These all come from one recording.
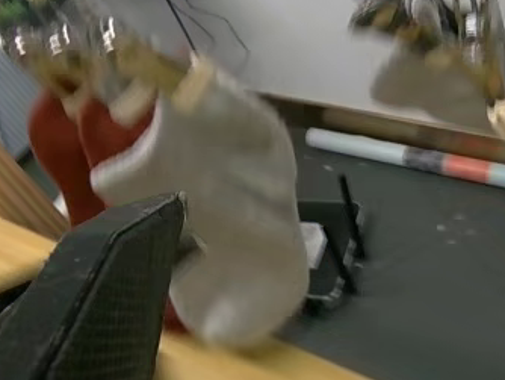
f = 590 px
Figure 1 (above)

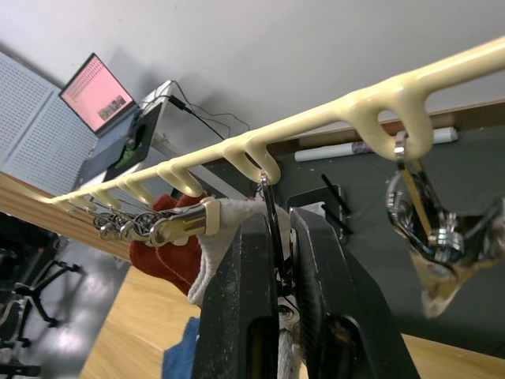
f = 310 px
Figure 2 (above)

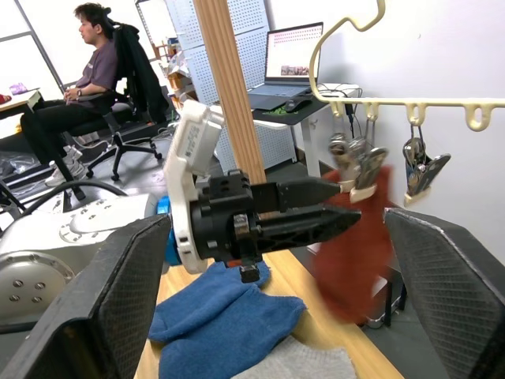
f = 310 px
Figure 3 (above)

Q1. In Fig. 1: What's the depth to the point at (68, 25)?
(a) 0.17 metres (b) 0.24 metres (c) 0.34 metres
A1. b

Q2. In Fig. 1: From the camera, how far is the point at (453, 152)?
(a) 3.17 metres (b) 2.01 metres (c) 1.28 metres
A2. c

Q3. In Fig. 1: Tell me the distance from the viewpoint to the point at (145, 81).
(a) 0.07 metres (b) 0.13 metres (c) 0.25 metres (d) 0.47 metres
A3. c

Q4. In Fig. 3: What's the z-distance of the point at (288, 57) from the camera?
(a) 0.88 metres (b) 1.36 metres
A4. b

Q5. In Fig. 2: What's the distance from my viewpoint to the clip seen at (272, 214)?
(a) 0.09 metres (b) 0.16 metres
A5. a

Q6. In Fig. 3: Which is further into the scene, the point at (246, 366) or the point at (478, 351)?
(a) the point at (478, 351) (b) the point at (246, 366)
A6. b

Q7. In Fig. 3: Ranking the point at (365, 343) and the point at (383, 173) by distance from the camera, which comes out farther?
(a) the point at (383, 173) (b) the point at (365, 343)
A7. b

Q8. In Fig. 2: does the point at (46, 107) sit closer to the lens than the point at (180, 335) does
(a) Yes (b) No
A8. b

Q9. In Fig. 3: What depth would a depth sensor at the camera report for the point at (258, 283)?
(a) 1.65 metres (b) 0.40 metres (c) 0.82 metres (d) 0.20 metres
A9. b

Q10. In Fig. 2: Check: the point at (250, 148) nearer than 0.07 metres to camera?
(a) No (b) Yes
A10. a

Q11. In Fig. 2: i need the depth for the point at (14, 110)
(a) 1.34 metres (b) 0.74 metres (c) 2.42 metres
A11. a

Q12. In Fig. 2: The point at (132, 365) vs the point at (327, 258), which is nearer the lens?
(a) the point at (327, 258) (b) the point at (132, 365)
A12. a

